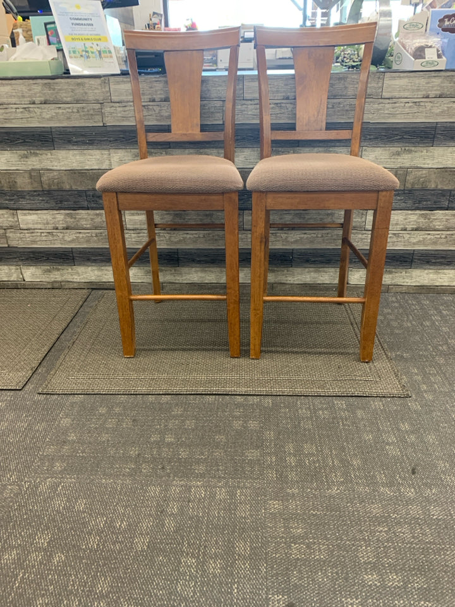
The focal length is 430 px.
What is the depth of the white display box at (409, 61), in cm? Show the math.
Endpoints: (393, 55), (445, 63)
Physical size ≈ 19.6 cm
Size in the image = √((445 − 393)² + (63 − 55)²) = 53 px
Depth = focal length × physical size / size in the image = 430 × 19.6 / 53 = 159.0 cm
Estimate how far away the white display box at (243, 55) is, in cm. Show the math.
Endpoints: (217, 55), (254, 55)
Physical size ≈ 15.8 cm
Size in the image = 254 − 217 = 37 px
Depth = focal length × physical size / size in the image = 430 × 15.8 / 37 = 183.6 cm
